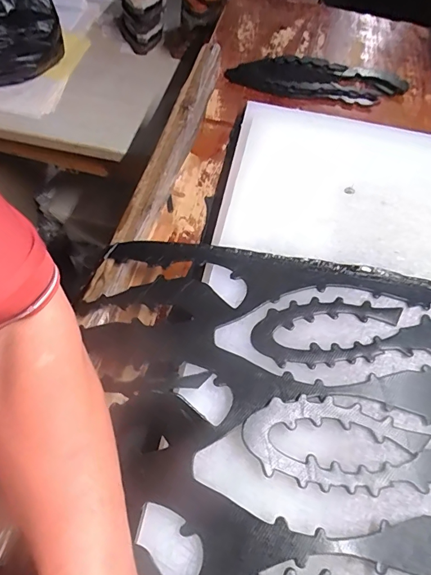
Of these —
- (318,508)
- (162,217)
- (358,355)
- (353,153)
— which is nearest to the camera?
(318,508)

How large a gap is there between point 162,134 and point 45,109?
494 millimetres

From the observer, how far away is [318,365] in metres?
0.389

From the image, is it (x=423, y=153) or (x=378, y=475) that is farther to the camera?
(x=423, y=153)

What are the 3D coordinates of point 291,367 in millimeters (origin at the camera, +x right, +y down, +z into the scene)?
(70, 73, 387)

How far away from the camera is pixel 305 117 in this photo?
0.657 m

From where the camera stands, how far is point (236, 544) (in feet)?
0.984

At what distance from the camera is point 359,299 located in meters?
0.437

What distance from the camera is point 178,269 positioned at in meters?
0.491

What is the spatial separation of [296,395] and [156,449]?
0.126 m

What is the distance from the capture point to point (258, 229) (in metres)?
0.478

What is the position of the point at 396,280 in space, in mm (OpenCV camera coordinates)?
(193, -8, 453)

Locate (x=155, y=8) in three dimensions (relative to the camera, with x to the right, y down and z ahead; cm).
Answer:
(-15.9, -73.3, 111.5)

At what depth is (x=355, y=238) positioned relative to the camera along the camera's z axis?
1.597 ft

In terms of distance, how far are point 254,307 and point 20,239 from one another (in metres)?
0.227

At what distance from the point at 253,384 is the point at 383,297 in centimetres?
17.3

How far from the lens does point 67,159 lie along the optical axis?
0.930 m

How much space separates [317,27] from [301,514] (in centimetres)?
90.1

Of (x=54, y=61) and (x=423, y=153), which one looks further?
(x=54, y=61)

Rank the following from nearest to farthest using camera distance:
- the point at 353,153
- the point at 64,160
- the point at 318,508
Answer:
the point at 318,508 < the point at 353,153 < the point at 64,160

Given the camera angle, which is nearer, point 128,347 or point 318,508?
point 318,508

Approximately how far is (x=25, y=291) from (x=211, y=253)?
232 mm

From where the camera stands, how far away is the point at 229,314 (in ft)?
1.362
